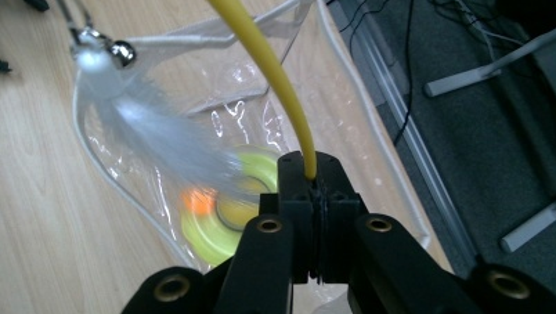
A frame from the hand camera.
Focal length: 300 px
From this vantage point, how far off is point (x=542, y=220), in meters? 1.431 meters
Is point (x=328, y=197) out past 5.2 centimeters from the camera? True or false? true
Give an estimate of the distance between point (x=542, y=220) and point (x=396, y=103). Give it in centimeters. 92.4 centimeters
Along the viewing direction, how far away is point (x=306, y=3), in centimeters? 25.4 centimeters
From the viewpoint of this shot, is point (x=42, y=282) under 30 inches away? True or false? true
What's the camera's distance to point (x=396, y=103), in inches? 54.4 inches
